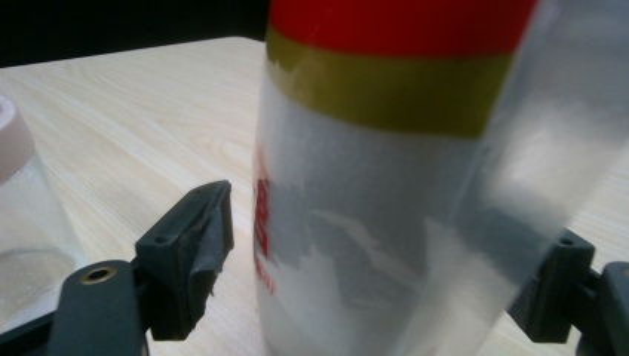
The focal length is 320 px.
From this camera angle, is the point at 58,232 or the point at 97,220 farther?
the point at 97,220

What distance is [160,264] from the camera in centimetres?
6.5

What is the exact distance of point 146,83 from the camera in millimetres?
423

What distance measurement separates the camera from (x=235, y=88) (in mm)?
429

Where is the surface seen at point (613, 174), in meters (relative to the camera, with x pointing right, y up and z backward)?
(0.280, 0.003, -0.299)

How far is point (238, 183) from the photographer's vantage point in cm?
25.4

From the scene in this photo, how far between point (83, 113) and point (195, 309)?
0.363 metres

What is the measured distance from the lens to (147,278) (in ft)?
0.214

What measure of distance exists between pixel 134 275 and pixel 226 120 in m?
0.298

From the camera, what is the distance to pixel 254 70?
499 mm

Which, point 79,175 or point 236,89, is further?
point 236,89

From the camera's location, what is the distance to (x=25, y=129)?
0.127 meters

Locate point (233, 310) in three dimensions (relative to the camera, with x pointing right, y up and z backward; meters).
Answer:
(-0.041, -0.067, -0.162)

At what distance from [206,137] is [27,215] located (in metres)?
0.196

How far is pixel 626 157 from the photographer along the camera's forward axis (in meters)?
0.327

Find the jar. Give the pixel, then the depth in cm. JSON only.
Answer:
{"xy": [22, 223], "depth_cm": 12.5}

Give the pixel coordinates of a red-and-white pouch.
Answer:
[386, 184]

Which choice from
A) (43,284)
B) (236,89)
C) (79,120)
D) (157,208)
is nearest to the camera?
(43,284)

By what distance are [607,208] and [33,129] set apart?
50.9 cm
